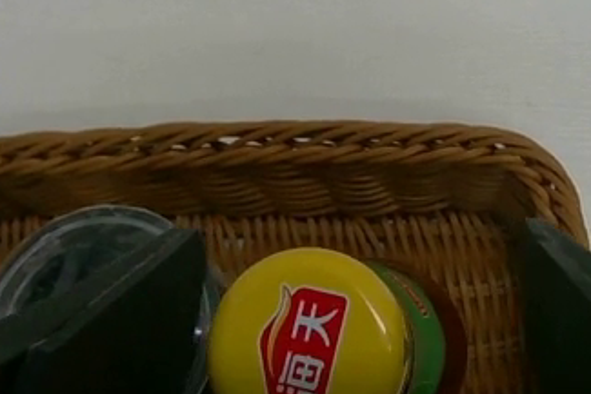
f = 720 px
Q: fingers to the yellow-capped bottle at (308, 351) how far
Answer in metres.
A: 0.039 m
